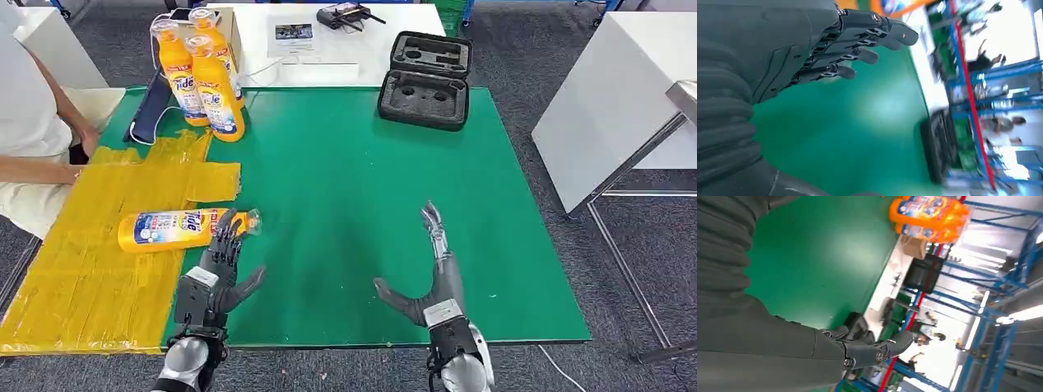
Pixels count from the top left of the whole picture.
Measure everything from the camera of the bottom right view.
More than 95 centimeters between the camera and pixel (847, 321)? No
